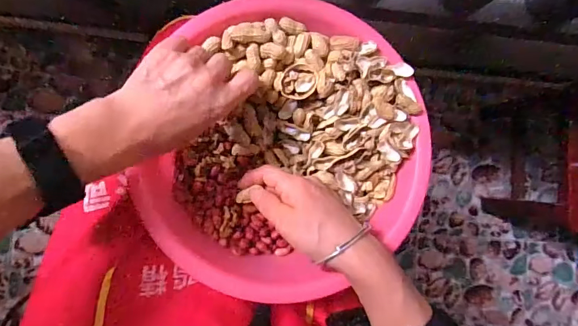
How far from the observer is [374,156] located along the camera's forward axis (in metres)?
0.39

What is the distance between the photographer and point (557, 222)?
1.05 metres

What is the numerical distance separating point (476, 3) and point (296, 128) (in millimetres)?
512

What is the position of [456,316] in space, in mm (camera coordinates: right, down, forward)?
(429, 391, 1059)

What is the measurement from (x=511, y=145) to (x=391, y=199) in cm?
76.8

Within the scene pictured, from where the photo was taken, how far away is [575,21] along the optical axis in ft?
2.67

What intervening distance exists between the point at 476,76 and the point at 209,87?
0.89 m

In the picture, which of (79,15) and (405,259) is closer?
(79,15)

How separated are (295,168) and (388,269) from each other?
0.14 metres

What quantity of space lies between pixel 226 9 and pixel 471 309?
101.3cm

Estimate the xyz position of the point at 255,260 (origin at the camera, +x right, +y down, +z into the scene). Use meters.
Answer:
(-0.031, 0.091, 0.387)

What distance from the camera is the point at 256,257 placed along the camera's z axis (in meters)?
0.39

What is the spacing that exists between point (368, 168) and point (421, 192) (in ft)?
0.17

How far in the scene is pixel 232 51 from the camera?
1.247 ft

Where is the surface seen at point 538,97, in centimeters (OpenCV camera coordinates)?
(57.2, -15.0, 94.1)

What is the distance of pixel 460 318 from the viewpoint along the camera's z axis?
105.7 cm

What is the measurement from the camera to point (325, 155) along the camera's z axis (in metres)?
0.40

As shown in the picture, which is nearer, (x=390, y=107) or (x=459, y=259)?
(x=390, y=107)

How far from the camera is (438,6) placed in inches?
29.89

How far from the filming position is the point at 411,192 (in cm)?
37.9

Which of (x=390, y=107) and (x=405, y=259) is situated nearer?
(x=390, y=107)

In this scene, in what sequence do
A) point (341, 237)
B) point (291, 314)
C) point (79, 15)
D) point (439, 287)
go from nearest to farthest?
point (341, 237) < point (291, 314) < point (79, 15) < point (439, 287)

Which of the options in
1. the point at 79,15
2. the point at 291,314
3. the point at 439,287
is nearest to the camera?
the point at 291,314
